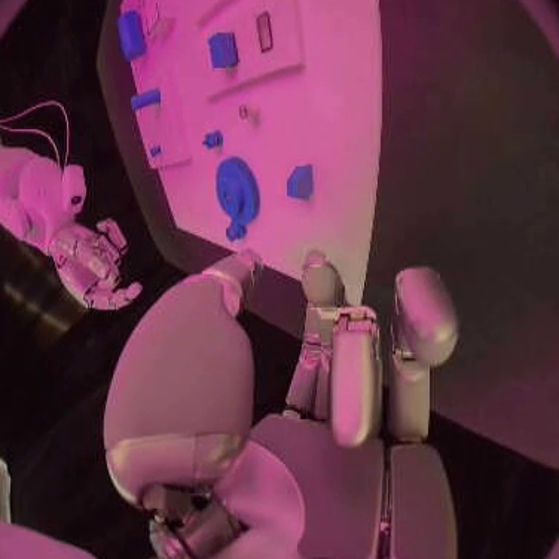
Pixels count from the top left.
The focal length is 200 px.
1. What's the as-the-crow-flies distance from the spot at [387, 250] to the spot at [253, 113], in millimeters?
147 mm.
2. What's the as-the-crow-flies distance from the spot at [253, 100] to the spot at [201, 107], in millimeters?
81 mm.
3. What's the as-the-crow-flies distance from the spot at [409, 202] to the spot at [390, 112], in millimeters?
50 mm.
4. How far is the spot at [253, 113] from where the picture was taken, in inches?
6.2 in.
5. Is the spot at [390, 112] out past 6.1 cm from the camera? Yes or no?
Yes.
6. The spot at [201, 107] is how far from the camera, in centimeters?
18.7 cm.
